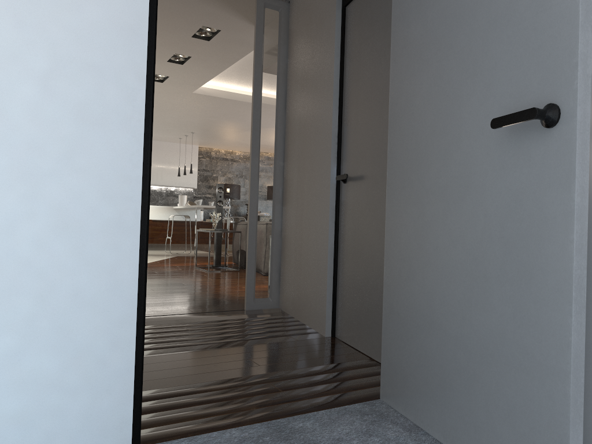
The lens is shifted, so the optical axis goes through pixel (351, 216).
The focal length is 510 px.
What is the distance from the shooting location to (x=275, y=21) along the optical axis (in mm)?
4112

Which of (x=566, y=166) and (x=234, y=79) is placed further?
(x=234, y=79)

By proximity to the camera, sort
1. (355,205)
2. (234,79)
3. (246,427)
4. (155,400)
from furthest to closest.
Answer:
(234,79)
(355,205)
(155,400)
(246,427)

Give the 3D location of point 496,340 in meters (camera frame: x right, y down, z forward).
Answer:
(0.40, 0.34, 1.39)

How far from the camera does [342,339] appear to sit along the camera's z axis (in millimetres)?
2994

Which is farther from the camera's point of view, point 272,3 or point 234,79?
point 234,79

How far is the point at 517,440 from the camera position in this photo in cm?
130

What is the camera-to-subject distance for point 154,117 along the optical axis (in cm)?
899

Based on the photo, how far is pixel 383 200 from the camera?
101 inches

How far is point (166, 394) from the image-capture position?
198 cm

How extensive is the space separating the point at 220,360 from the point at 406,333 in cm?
111

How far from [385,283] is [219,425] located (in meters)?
0.78

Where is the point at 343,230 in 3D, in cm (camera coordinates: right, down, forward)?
(-5, 8, 305)

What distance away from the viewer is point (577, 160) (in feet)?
3.81

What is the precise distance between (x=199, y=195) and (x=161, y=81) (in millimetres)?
6100

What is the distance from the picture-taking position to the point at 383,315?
200cm

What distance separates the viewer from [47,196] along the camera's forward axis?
134 centimetres

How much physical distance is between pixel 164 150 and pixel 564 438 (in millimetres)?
11826

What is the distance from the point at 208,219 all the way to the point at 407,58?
10.8 meters

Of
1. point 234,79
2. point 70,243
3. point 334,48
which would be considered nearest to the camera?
point 70,243

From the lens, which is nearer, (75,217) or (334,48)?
(75,217)

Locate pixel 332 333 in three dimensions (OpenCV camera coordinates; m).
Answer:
(-0.12, 0.71, 3.10)

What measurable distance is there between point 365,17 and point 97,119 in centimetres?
186
